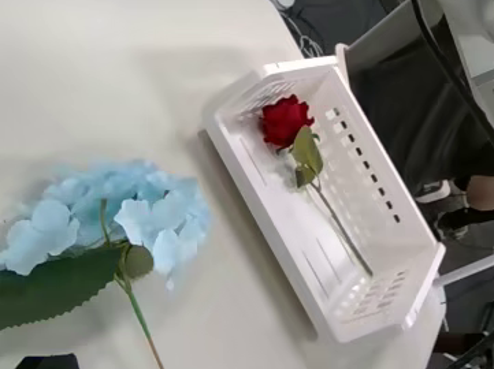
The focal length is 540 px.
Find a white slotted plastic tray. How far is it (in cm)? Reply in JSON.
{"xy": [397, 242], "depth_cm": 88.4}
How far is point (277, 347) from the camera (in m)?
0.610
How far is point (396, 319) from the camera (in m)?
0.659
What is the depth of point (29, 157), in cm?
47.4
